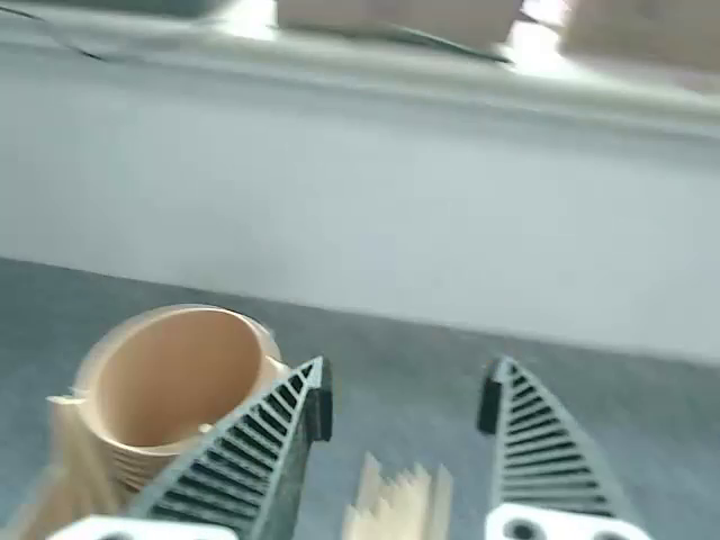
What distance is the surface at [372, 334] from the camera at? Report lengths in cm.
About 49.1 cm from the camera.
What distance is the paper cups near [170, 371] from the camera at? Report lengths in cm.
About 26.4 cm from the camera.
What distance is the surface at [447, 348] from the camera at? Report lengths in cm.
About 48.5 cm from the camera.
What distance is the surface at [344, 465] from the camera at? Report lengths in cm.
About 38.0 cm from the camera.
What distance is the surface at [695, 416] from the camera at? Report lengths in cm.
About 44.6 cm from the camera.
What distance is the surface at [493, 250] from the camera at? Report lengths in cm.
About 46.2 cm from the camera.
